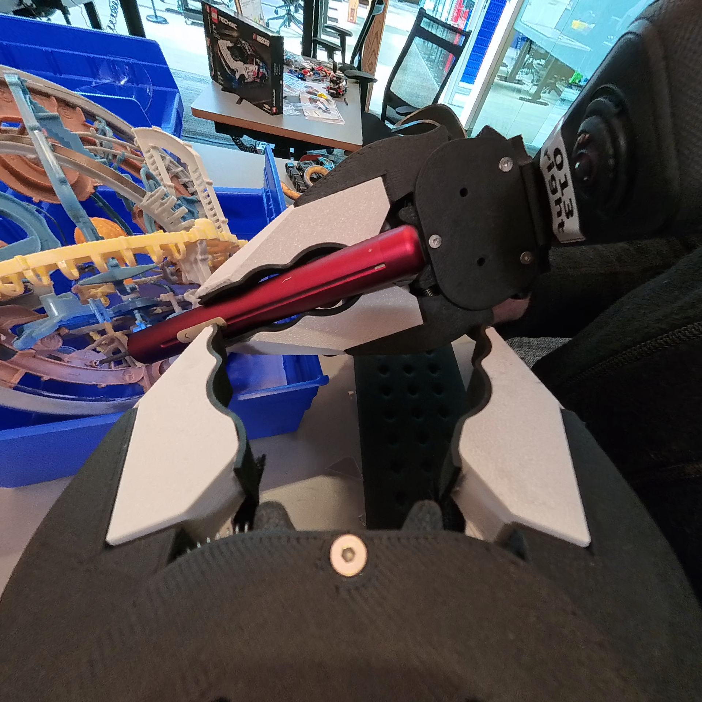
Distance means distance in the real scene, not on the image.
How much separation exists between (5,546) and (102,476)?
0.677 feet

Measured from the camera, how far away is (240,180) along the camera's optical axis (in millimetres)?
439

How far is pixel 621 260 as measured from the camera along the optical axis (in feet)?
0.732

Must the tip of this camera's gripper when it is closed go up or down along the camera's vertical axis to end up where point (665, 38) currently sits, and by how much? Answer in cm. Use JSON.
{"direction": "up", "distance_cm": 4.0}

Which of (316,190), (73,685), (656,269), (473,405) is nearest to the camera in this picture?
(73,685)

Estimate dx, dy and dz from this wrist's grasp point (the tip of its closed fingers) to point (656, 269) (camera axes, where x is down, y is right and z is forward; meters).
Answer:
(-0.045, 0.227, 0.068)

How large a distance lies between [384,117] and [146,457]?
2718 mm

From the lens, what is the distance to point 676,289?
157 mm

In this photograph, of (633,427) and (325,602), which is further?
(633,427)

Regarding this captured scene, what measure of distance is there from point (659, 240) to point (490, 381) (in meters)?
0.259

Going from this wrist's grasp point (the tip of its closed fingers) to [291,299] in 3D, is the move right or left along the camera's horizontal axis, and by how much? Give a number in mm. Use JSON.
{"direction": "left", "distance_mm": 26}

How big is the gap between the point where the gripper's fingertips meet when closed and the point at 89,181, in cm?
16.9

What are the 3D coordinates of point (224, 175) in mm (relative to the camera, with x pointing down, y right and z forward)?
(-260, -188, 437)

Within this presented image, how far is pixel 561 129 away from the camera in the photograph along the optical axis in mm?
93

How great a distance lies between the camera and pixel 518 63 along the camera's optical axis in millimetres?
3161

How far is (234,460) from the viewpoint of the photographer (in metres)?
0.069

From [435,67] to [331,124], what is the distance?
36.55 inches

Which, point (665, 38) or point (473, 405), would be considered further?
point (473, 405)

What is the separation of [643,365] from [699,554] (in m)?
0.088

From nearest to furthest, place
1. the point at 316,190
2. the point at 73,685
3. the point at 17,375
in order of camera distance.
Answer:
the point at 73,685, the point at 316,190, the point at 17,375

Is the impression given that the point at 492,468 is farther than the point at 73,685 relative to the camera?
Yes

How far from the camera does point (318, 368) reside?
6.81 inches

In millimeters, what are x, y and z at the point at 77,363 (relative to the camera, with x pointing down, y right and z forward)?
(7, -159, 171)

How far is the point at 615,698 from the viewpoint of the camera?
0.036 meters

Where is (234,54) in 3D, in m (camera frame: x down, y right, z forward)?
(-1.307, -0.512, 1.299)

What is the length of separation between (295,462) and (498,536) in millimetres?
193

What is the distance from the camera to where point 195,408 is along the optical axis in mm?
83
